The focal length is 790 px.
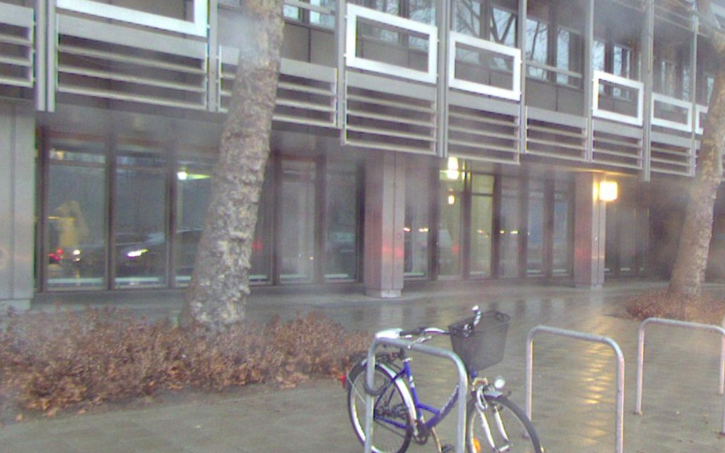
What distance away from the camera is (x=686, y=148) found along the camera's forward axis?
2353cm

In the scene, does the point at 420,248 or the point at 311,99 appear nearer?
the point at 311,99

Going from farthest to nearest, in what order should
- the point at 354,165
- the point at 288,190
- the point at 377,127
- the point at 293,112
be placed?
the point at 354,165 → the point at 288,190 → the point at 377,127 → the point at 293,112

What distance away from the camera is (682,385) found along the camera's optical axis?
7.80m

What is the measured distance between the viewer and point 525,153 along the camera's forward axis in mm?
19118

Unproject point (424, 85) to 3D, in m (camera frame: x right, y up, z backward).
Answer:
(1.25, 2.68, -15.69)

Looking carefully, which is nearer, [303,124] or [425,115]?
[303,124]

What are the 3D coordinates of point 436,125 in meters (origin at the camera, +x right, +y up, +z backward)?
(1.52, 1.97, -15.94)

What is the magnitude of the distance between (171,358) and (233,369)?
1.92ft

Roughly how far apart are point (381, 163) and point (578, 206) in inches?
293

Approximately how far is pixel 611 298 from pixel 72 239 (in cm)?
2307

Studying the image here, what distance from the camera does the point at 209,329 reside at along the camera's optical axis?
28.1 ft

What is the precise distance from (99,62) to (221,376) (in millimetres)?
7520

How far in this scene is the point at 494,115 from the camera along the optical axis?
18.2 meters

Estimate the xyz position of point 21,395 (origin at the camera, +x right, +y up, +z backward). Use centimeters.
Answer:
(-265, -128, -648)

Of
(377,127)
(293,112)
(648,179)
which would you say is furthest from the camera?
(648,179)

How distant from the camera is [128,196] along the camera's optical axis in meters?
28.2

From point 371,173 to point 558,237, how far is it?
12.3 m

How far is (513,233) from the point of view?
2421cm

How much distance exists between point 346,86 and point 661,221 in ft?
57.5

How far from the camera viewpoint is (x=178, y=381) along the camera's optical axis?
750cm

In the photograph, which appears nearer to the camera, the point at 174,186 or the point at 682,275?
the point at 682,275

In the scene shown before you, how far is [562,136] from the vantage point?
65.2 feet
